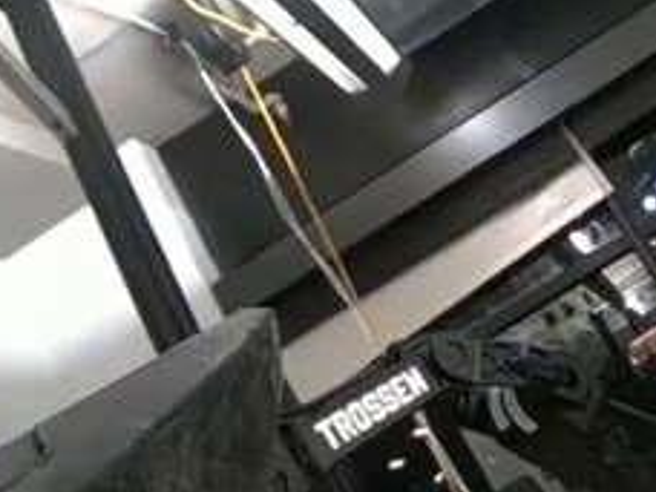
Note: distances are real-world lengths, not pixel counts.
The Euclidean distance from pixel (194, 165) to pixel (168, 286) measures 3.21 m.
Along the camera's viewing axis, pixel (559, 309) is 3.72 m out.
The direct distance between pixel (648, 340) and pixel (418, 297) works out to 0.95 m.
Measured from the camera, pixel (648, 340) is 3.56 m away.
